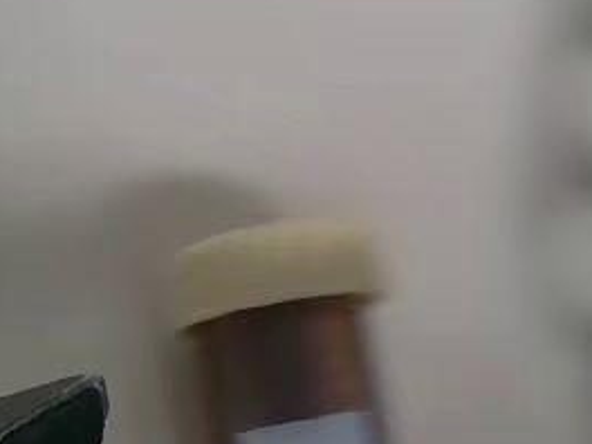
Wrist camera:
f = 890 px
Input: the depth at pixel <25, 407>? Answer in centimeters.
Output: Somewhere near 8cm.
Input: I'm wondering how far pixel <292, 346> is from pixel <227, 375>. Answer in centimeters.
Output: 1cm or so.
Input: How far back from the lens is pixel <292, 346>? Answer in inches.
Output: The depth is 6in.
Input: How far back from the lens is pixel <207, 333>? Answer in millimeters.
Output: About 145mm from the camera.
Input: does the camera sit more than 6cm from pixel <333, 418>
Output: Yes
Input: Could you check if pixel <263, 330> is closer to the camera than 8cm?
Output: No
